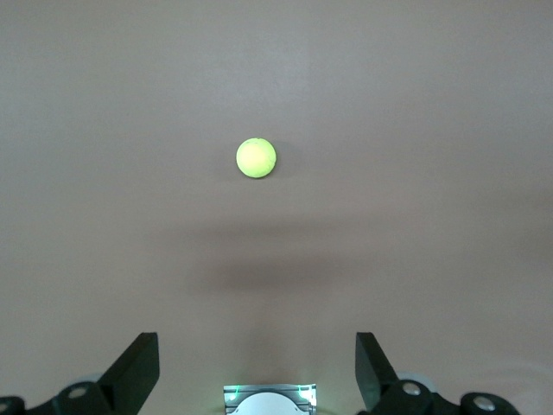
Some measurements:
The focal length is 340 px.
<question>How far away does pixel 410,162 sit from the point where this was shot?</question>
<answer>59.7 cm.</answer>
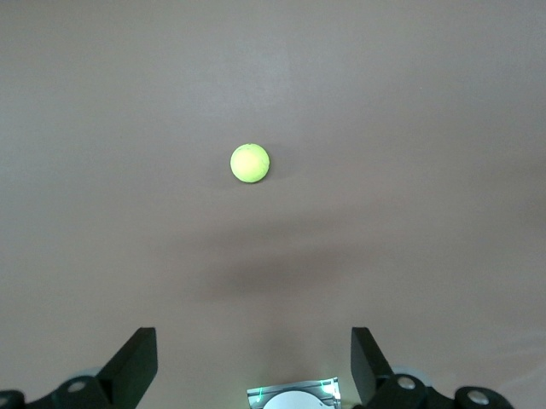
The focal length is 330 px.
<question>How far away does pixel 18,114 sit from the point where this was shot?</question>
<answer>57.7 cm.</answer>
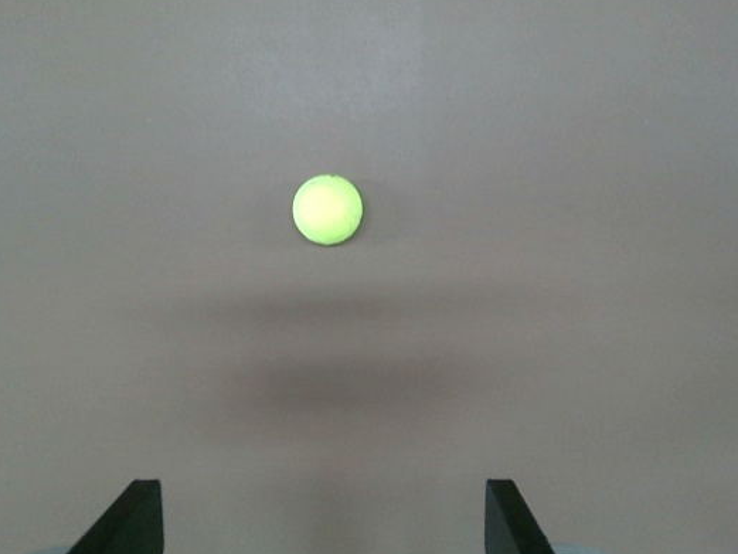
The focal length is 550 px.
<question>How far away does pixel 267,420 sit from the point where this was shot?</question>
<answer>60.2 cm.</answer>
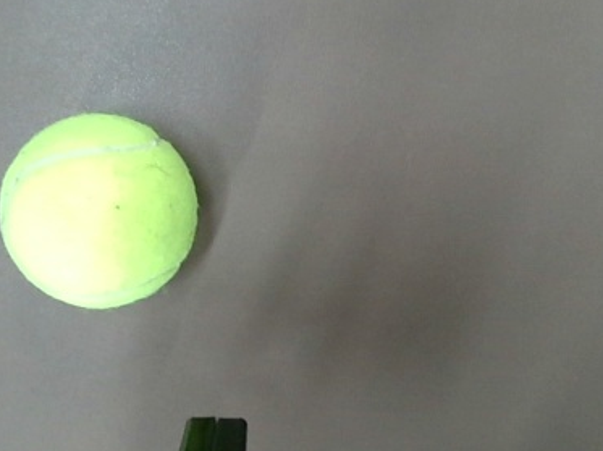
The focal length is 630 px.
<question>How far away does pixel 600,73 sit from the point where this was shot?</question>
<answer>26.0 cm.</answer>
